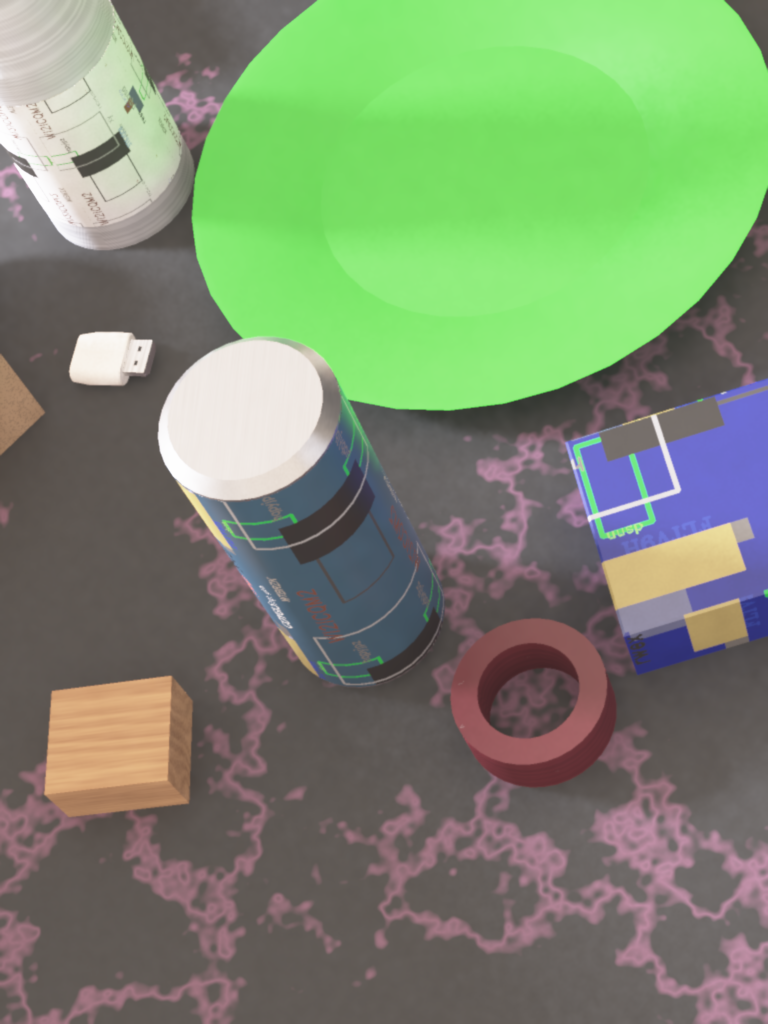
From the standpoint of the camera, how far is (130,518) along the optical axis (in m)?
0.718

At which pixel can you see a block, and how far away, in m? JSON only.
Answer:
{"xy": [119, 747], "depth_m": 0.651}

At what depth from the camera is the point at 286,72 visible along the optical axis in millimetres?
783

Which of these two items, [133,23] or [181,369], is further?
[133,23]

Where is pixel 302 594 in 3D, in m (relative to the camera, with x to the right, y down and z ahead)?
(-0.024, 0.024, 0.600)

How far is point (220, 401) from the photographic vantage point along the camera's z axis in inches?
22.21

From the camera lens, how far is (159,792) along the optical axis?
65.0 cm

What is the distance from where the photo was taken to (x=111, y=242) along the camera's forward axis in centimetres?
77.7

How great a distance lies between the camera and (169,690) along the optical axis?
2.153 feet

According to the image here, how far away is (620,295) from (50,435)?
0.214 metres

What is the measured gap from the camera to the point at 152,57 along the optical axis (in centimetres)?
82.5

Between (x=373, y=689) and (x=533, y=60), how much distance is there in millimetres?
258

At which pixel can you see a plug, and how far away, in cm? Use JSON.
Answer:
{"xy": [110, 358], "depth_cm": 74.4}

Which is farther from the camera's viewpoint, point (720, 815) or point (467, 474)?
point (467, 474)

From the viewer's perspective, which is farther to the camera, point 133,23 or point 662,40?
point 133,23

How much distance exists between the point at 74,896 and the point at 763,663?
23.1cm

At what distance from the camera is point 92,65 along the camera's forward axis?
708mm

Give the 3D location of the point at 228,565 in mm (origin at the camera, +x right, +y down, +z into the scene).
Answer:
(-53, 18, 698)

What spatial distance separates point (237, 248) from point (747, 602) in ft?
0.805
